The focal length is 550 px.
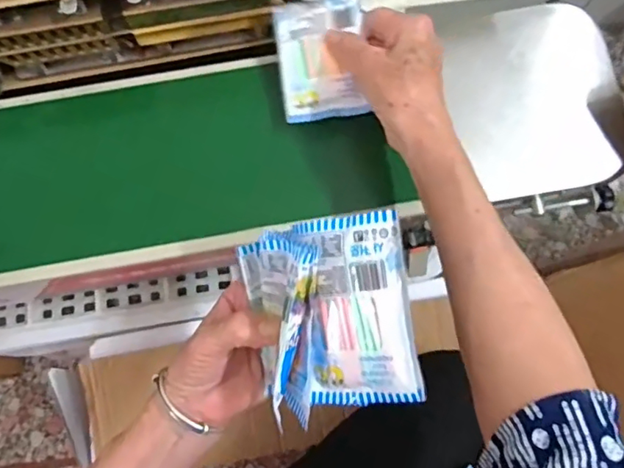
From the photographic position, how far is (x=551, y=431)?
0.268 m

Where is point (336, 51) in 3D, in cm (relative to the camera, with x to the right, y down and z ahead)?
(1.8, -13.2, 40.4)

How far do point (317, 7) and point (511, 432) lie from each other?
0.320 metres

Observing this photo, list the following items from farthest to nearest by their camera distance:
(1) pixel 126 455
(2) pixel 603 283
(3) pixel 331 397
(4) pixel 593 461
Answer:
(2) pixel 603 283, (1) pixel 126 455, (3) pixel 331 397, (4) pixel 593 461

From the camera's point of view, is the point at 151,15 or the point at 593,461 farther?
the point at 151,15

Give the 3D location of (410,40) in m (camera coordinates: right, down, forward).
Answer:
(0.064, -0.125, 0.359)

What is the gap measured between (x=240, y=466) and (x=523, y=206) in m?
0.580

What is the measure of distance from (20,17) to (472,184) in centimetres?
33.2

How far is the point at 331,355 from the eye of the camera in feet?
1.019

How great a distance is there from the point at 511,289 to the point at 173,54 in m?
0.330

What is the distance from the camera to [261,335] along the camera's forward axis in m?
0.327

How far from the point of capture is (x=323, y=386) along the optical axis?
0.315m

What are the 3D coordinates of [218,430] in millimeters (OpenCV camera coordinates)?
(-63, 133, 373)

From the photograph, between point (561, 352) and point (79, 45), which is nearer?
point (561, 352)

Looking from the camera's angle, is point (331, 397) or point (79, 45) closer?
point (331, 397)

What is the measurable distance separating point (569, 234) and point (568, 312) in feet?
1.465

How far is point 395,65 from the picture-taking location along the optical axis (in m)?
0.348

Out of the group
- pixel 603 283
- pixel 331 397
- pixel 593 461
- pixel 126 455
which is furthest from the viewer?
pixel 603 283

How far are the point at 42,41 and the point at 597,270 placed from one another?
46.5cm

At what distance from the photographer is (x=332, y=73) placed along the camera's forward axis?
1.360 ft

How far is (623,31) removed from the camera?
35.75 inches

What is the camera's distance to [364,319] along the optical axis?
294 mm

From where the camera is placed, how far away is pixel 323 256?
0.303m
